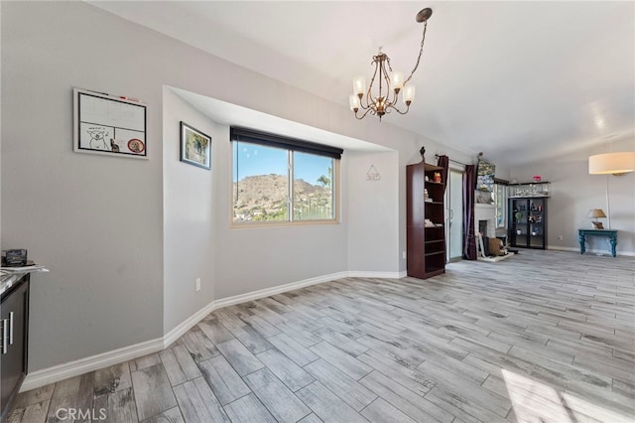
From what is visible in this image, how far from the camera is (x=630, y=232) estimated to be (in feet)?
21.5

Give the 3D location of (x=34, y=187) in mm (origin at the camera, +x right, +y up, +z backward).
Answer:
(-1868, 160, -1630)

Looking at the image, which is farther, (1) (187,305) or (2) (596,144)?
(2) (596,144)

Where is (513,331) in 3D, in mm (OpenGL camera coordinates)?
(1911, -1166, -2410)

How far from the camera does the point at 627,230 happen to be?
6.58 meters

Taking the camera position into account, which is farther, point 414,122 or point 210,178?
point 414,122

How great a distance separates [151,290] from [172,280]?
7.8 inches

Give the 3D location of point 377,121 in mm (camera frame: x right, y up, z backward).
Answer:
(965, 1443, -3973)

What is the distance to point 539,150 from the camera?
21.7 feet

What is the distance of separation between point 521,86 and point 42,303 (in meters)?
5.65

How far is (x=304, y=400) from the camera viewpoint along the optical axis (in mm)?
1519

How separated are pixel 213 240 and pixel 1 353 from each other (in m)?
1.83

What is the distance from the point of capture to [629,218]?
656 cm

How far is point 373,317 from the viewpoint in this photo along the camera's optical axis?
2.73 metres

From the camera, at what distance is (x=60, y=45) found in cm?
169

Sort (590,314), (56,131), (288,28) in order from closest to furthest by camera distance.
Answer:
(56,131)
(288,28)
(590,314)

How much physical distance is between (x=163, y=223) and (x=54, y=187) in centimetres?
69

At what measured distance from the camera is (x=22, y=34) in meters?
1.59

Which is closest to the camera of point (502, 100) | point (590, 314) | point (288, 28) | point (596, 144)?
point (288, 28)

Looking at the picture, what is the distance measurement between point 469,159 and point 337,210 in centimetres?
418

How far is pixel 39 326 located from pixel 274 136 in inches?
111

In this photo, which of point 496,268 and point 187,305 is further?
point 496,268

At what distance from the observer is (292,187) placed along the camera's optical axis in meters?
3.76
